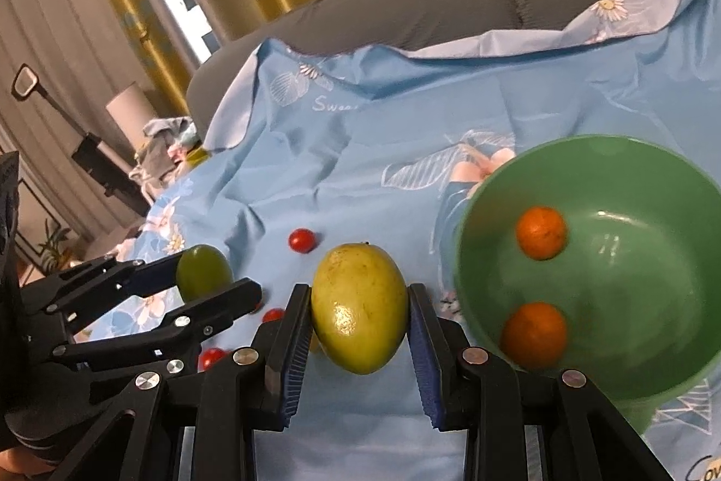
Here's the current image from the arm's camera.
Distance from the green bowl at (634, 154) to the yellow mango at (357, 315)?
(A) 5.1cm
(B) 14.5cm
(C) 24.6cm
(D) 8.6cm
C
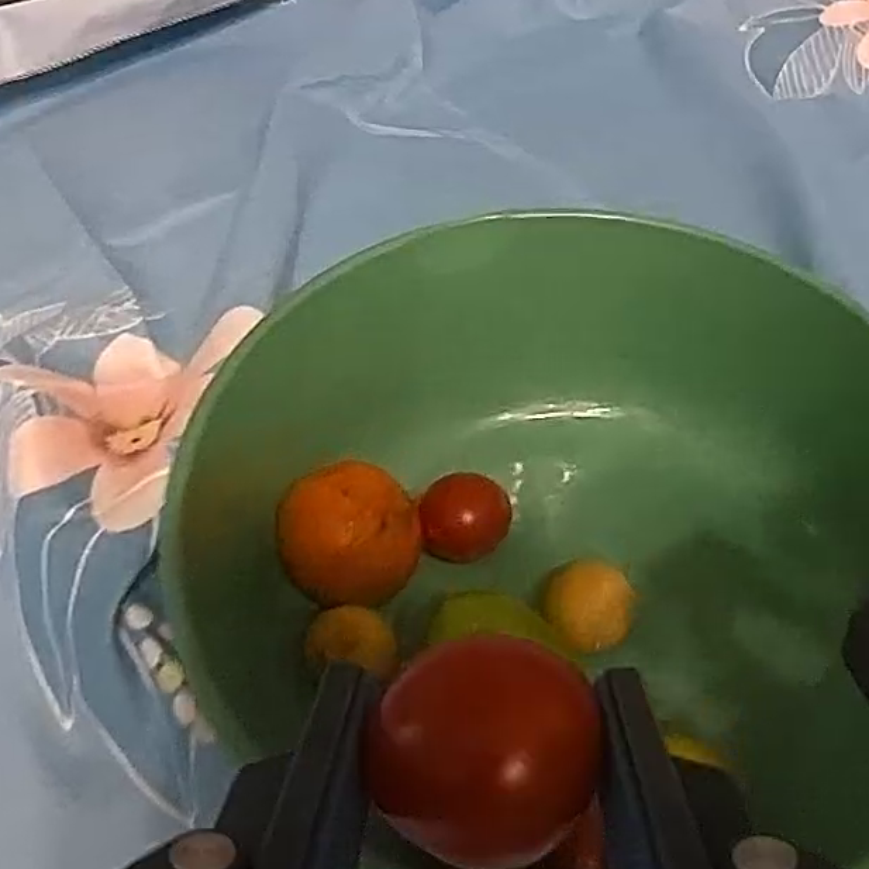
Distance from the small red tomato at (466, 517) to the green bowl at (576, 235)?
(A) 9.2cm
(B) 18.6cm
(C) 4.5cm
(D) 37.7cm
A
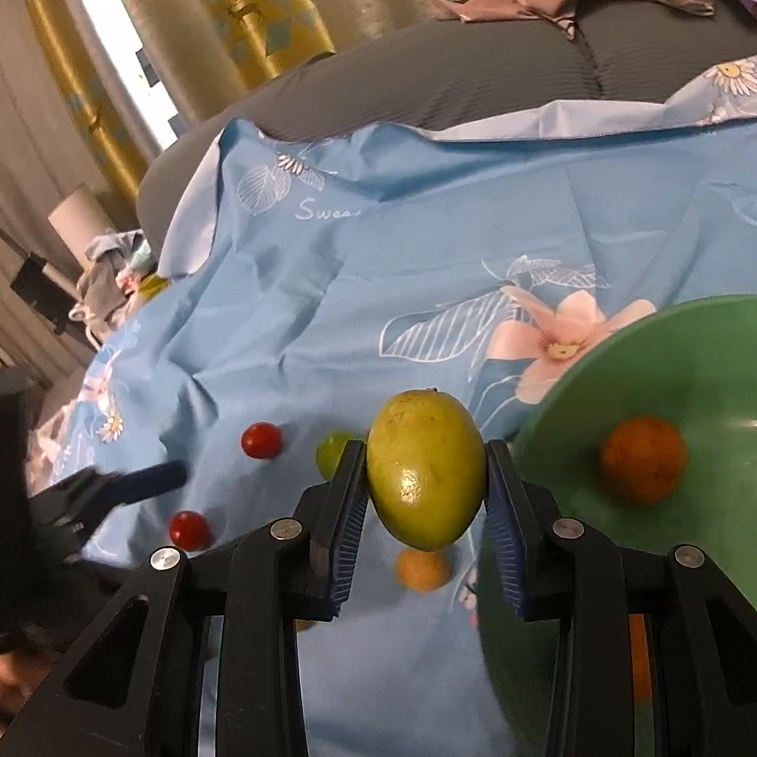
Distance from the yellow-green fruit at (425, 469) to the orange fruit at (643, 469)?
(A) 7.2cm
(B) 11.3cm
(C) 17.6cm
B
